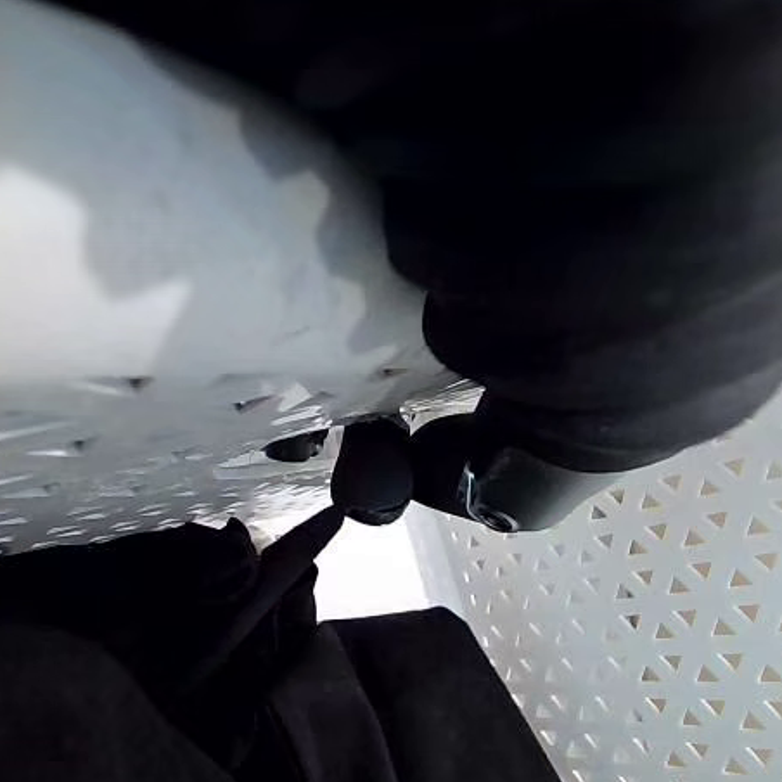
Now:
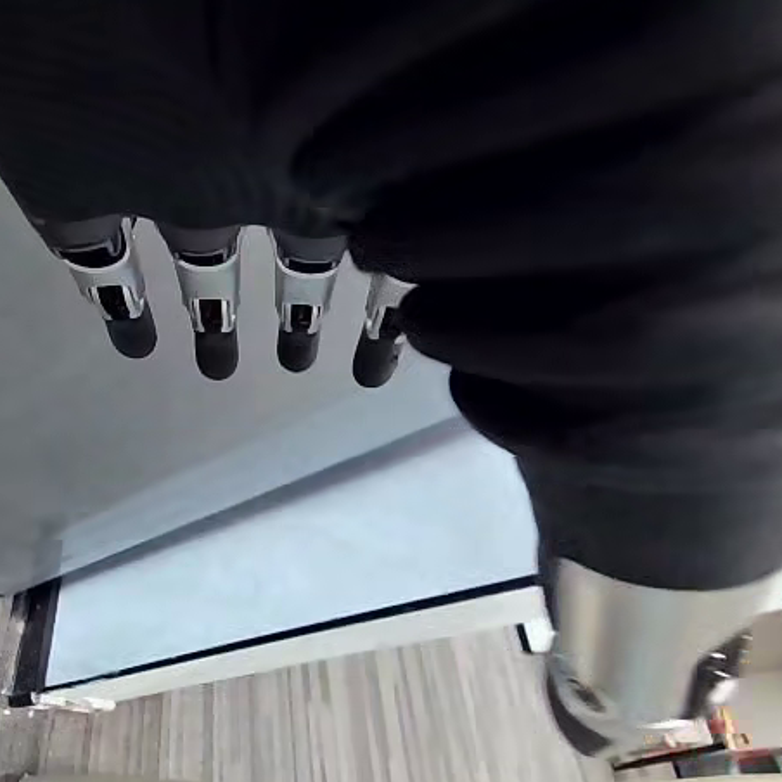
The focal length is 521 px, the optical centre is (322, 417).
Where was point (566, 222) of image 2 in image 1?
on the gripper
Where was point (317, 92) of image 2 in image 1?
on the gripper
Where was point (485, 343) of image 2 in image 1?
on the gripper
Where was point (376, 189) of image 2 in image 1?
on the gripper
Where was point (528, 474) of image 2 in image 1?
on the gripper
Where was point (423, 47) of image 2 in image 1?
on the gripper
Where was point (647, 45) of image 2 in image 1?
on the gripper
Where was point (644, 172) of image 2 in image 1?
on the gripper
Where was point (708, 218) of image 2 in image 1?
on the gripper
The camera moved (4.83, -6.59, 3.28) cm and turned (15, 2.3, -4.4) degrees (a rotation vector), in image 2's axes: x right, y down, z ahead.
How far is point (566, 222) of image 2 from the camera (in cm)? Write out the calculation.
Same point in image 1: it moves with the camera, so can't triangulate
Depth by eye: about 5.4 cm
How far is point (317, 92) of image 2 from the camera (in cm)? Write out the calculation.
Same point in image 1: it moves with the camera, so can't triangulate
Depth by eye: about 5.6 cm
